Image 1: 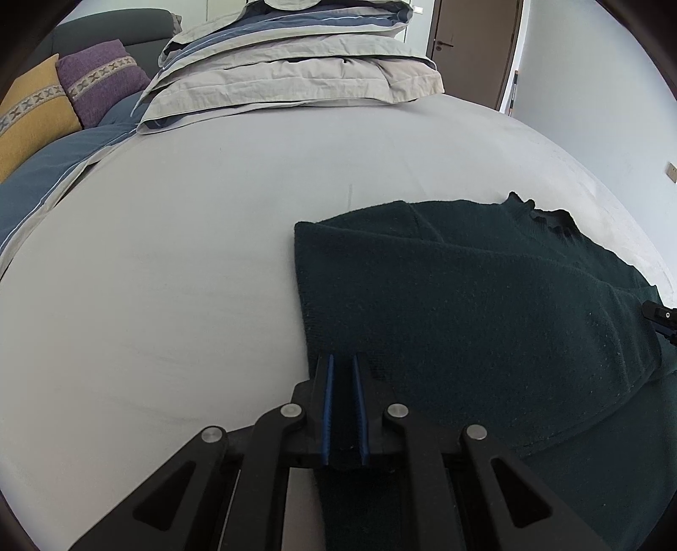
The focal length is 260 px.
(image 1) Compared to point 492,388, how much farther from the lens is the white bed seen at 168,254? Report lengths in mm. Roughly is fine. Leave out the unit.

54

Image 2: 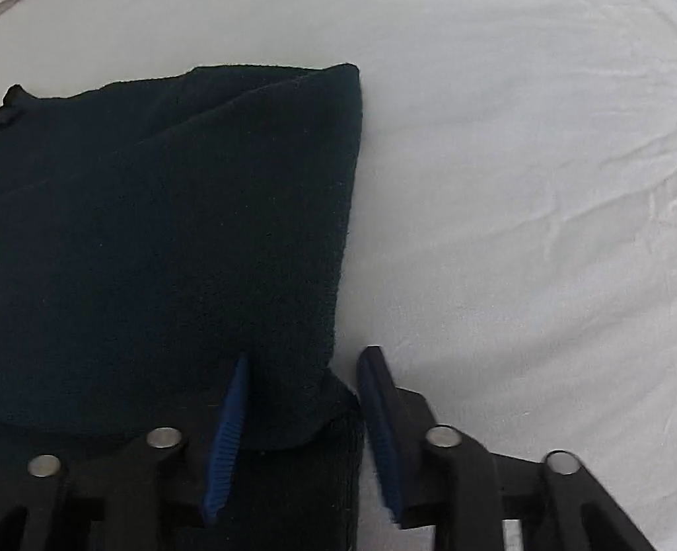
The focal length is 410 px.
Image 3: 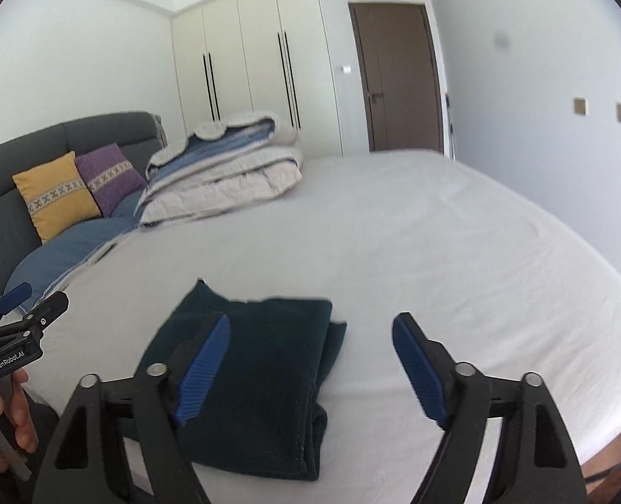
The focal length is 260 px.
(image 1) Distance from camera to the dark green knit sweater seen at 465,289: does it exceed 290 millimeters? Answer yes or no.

no

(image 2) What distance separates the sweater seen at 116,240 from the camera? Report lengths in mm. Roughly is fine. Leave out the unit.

140

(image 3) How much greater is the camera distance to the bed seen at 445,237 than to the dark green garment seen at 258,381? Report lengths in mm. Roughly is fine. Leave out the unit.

274

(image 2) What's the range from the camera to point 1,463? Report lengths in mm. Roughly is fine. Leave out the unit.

105

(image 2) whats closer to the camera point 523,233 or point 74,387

point 74,387

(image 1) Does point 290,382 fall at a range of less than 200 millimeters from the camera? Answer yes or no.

yes

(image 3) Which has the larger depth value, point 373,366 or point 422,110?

point 422,110

